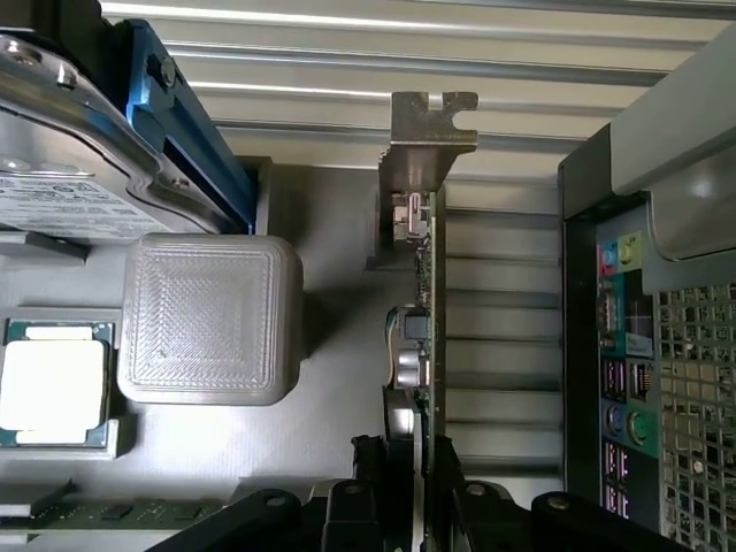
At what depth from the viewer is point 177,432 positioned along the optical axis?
0.670ft

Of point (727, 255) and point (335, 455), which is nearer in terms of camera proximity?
point (727, 255)

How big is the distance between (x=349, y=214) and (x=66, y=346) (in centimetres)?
13.8

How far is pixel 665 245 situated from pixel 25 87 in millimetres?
186

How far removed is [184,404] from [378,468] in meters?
0.065

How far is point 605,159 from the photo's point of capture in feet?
0.573

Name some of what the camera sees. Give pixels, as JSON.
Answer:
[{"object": "upright gpu", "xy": [422, 289]}]

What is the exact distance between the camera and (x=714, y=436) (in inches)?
5.32

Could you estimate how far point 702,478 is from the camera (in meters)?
0.139

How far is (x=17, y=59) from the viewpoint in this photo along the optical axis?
71 millimetres

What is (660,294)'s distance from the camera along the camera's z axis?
0.161m

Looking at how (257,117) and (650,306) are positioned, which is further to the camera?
(257,117)

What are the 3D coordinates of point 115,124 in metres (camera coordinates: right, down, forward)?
(-0.051, -0.032, 0.091)

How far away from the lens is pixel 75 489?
0.201 metres

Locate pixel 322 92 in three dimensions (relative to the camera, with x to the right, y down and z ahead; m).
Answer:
(-0.023, -0.096, 0.229)

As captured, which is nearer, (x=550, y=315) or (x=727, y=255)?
(x=727, y=255)

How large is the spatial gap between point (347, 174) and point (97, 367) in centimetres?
14.2

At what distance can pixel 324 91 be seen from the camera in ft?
0.751
